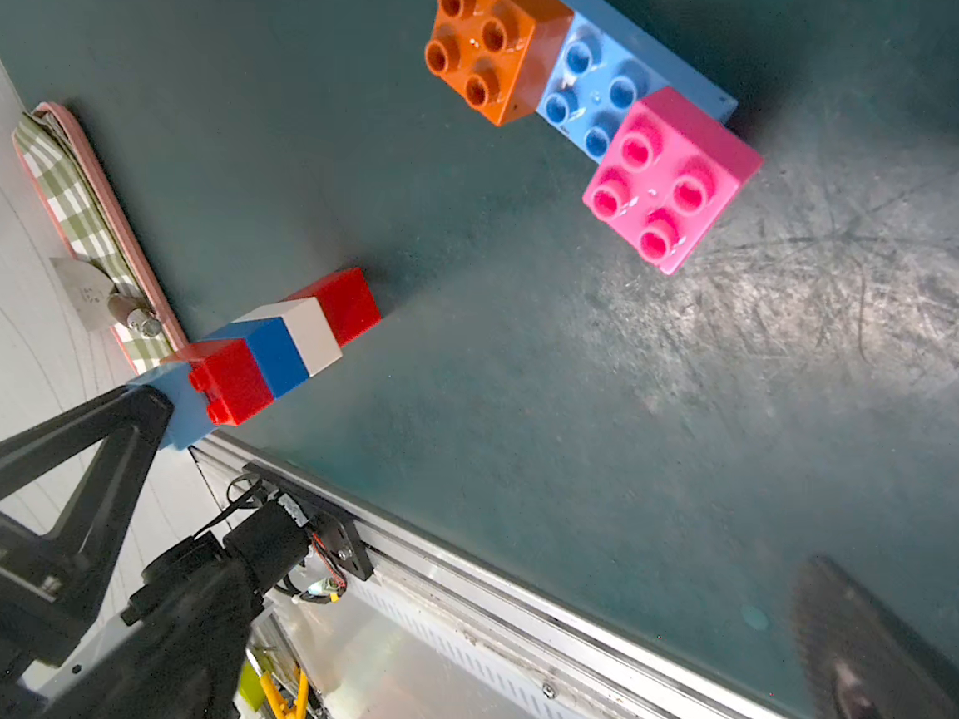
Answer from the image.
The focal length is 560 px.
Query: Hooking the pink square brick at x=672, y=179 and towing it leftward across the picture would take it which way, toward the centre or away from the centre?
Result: toward the centre
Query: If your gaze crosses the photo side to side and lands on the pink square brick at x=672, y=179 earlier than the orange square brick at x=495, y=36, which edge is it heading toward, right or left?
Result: left
